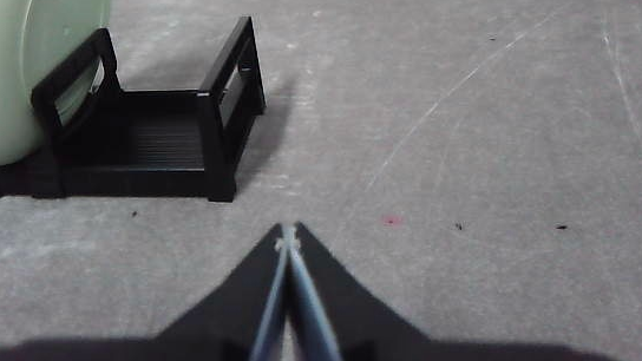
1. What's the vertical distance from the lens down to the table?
21.6cm.
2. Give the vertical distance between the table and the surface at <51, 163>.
2.7cm.
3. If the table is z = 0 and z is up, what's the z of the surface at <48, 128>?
5.0cm.
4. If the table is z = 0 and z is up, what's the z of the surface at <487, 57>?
0.0cm.
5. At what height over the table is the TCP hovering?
12.1cm.
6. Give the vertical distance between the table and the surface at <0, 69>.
10.3cm.
